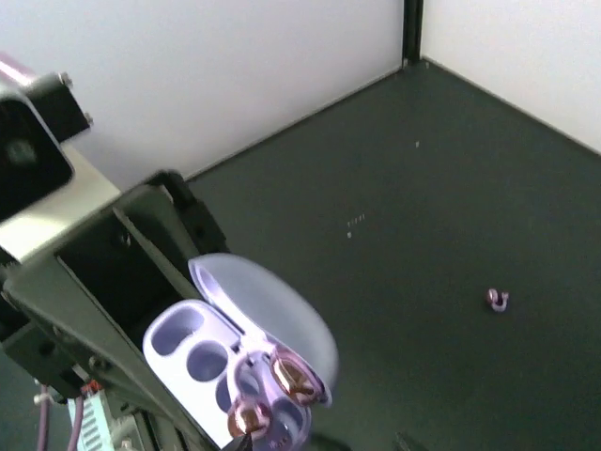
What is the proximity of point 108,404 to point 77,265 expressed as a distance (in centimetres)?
42.5

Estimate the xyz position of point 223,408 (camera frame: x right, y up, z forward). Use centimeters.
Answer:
(-2.4, -5.6, 12.6)

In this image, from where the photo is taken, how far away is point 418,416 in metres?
0.447

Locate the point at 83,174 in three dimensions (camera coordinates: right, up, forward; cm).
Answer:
(-9.7, 2.3, 18.5)

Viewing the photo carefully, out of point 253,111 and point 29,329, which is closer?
point 29,329

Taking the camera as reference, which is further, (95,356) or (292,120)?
(292,120)

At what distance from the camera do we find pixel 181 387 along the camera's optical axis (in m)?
0.129

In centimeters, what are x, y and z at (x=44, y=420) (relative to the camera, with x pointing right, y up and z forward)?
(-31.7, -24.2, 50.7)

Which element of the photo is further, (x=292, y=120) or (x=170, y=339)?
(x=292, y=120)

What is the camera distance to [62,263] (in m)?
0.157

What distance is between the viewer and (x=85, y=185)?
0.605 feet

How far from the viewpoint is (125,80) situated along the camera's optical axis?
0.637m

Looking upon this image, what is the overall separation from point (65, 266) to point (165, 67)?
582 millimetres

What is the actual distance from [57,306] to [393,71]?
89.7 centimetres

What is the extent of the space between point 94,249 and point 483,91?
79.4cm

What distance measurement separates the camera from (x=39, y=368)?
0.552 ft

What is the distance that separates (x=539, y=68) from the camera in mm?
653

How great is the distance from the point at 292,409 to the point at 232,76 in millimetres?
691

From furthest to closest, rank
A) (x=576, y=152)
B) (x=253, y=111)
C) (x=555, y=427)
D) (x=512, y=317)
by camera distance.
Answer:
1. (x=253, y=111)
2. (x=576, y=152)
3. (x=512, y=317)
4. (x=555, y=427)

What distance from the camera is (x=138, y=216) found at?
0.173 metres

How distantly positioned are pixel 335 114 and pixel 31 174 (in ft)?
2.300

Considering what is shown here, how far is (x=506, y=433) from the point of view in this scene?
1.385 feet

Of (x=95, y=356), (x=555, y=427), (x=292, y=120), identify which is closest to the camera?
(x=95, y=356)
